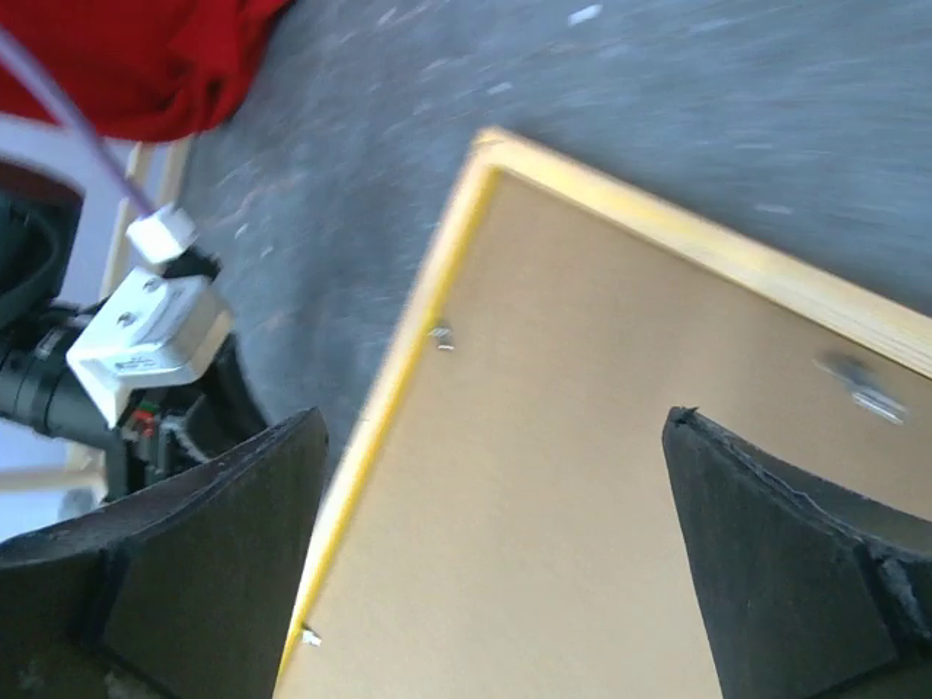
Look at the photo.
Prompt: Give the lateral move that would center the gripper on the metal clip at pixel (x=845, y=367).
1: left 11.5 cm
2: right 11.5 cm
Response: 2

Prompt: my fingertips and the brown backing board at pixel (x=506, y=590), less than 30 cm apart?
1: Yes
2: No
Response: 1

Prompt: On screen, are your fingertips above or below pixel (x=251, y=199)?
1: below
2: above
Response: 1

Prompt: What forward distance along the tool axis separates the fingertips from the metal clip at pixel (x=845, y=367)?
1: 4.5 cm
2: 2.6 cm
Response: 1

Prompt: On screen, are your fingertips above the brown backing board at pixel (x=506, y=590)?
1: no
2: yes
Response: 2

